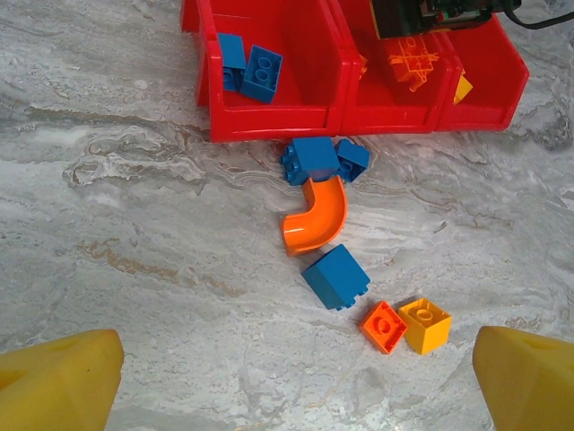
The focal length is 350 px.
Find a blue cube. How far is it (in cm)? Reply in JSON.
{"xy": [260, 83], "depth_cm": 33.0}
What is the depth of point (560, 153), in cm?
50.1
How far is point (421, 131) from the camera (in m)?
0.367
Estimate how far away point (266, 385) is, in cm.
25.7
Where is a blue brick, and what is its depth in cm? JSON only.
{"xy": [335, 277], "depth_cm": 27.4}
